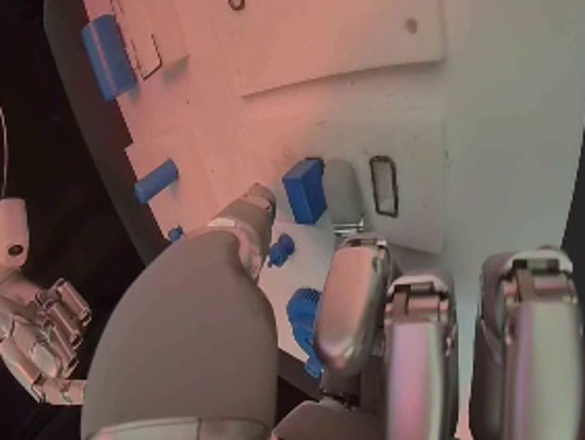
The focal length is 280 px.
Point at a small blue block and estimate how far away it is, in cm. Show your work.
Position in the image: (303, 185)
Opposite edges: (286, 194), (323, 190)
Apparent size = √((323 - 286)² + (194 - 190)²) = 37 px
True size ≈ 1.9 cm
Depth = focal length × true size / apparent size = 280 × 1.9 / 37 = 14.4 cm
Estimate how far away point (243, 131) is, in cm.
16.6
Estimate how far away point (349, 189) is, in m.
0.134
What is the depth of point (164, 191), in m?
0.262
